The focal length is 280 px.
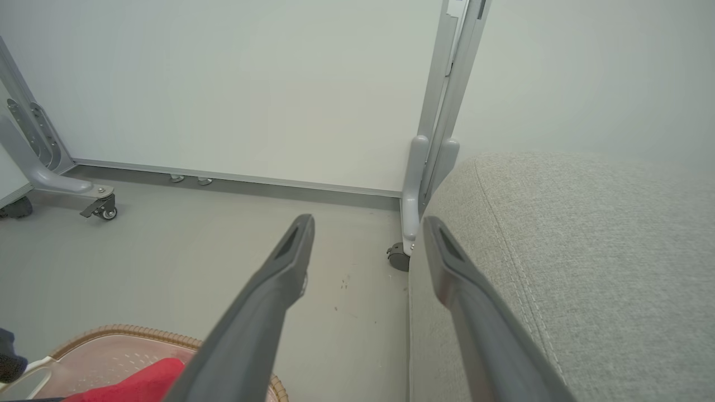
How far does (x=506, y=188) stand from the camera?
27.9 cm

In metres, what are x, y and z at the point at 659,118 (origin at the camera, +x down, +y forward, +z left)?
(-0.168, 0.529, -0.627)

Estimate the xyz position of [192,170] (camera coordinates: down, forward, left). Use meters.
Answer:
(-0.079, 0.728, 0.437)

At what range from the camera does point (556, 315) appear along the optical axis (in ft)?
0.560

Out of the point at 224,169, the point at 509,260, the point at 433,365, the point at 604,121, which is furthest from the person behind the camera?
the point at 224,169

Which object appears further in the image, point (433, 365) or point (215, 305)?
point (215, 305)

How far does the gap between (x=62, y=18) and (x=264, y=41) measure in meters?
0.434

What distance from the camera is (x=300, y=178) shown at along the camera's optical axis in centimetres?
71.3

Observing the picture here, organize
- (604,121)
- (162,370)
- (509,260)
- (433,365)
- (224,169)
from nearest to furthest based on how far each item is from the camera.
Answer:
1. (509,260)
2. (433,365)
3. (162,370)
4. (604,121)
5. (224,169)

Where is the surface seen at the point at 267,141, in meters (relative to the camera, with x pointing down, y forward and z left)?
(-0.140, 0.657, 0.212)

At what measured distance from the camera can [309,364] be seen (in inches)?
17.30

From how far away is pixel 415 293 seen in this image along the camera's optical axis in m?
0.370

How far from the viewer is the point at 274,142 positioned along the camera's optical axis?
65.8 cm

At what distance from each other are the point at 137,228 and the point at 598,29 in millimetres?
1052

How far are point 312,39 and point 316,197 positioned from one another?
402mm

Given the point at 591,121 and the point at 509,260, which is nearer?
the point at 509,260

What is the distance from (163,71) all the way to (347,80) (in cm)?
40.1

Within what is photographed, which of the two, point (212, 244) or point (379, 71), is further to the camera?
point (212, 244)

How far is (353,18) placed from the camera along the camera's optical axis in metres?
0.494

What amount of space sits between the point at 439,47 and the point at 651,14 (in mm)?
363

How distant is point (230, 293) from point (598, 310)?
1.818 feet

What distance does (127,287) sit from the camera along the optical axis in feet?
1.741

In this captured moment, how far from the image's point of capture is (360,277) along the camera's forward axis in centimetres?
57.9
